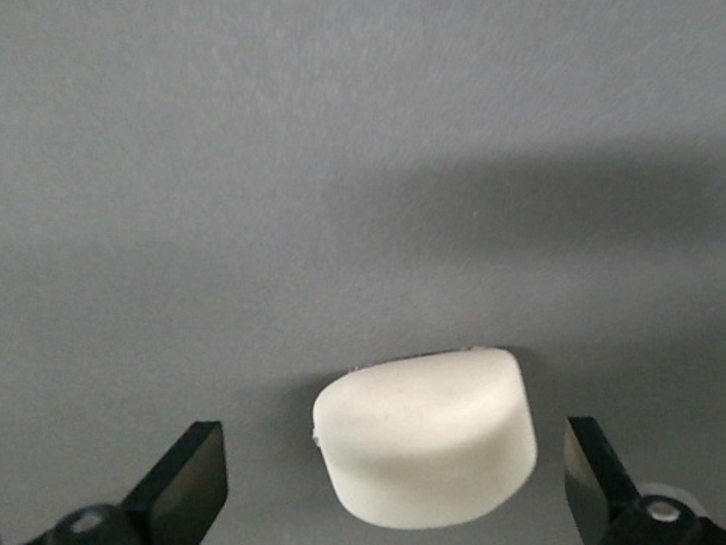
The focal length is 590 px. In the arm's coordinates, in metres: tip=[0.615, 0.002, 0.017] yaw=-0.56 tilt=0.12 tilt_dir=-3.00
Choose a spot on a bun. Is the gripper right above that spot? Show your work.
Bun: at (427, 437)
Going straight down, the gripper lands at: (397, 457)
Offset right in the picture ≈ 0.009 m
Offset up in the picture ≈ 0.009 m
Picture right, in the arm's axes = (cos(yaw), sin(yaw)) = (cos(-0.56), sin(-0.56)) = (0.847, -0.531)
Picture up, in the arm's axes = (-sin(yaw), cos(yaw)) = (0.531, 0.847)
Move = offset right × picture right + offset up × picture up = 0.009 × (0.847, -0.531) + 0.009 × (0.531, 0.847) = (0.012, 0.003) m
New position = tip + move = (0.615, 0.002) + (0.012, 0.003) = (0.627, 0.005) m
Distance to move = √(0.012² + 0.003²) = 0.012 m
Lined up (within 0.02 m)? 0.012 < 0.02, so yes
